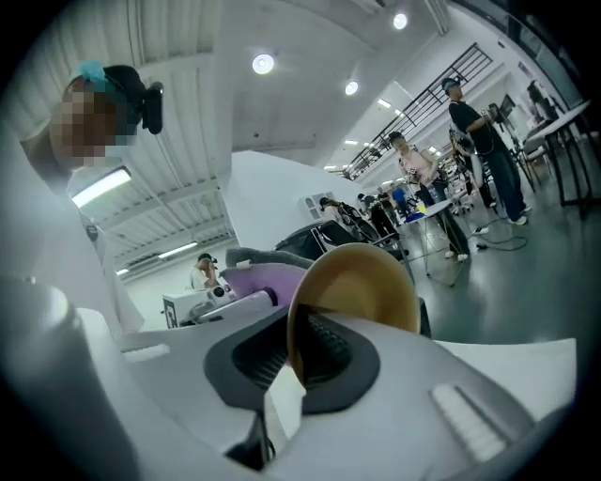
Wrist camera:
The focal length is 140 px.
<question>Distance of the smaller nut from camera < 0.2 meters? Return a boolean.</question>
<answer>I'd need a view that shows the smaller nut, and this one doesn't.</answer>
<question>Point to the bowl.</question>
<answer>(362, 279)</answer>
